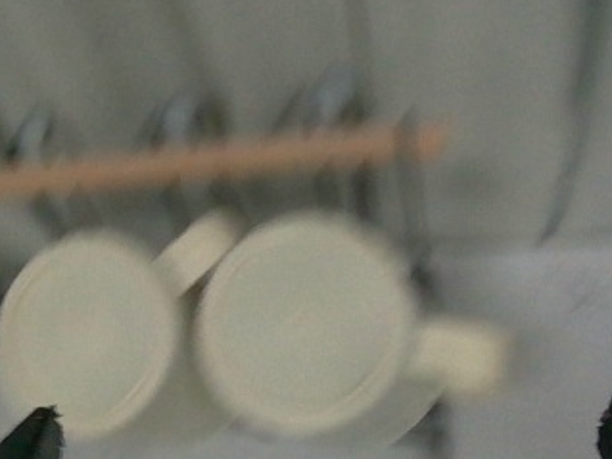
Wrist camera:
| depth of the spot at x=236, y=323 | 25.6 centimeters |
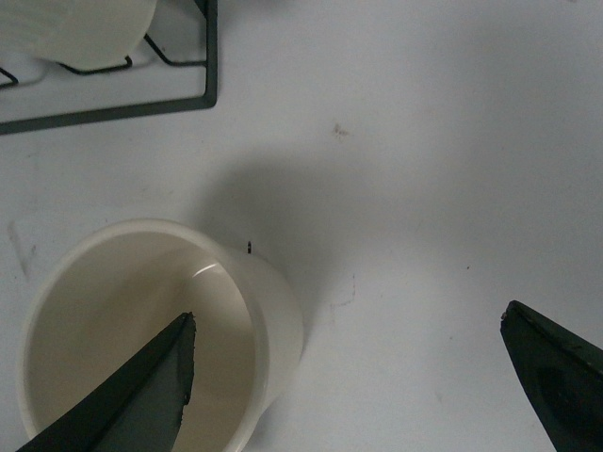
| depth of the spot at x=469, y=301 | 18.8 centimeters |
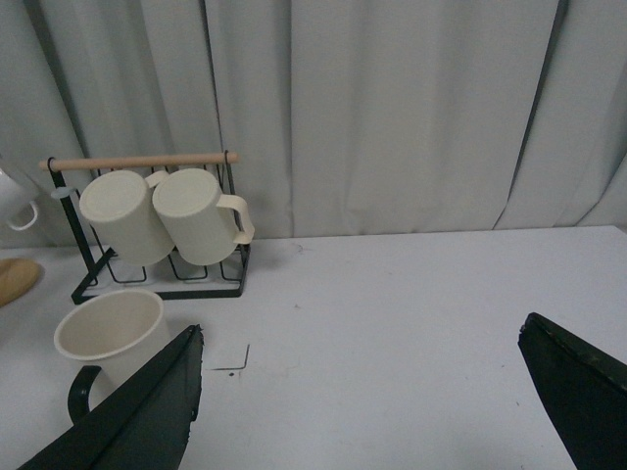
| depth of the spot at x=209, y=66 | 46.0 centimeters |
